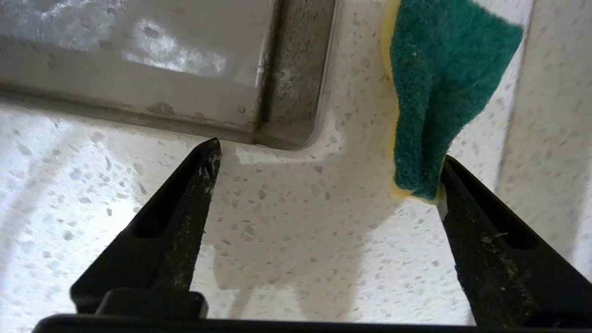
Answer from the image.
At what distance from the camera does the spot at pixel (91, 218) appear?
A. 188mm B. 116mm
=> B
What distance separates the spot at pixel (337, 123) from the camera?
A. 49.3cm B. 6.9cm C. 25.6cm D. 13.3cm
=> D
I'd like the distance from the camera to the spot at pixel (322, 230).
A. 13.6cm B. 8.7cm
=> A
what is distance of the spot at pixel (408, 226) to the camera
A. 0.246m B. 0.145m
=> B
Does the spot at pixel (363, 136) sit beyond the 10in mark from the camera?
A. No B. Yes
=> A
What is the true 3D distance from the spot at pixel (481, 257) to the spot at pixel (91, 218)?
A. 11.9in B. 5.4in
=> B
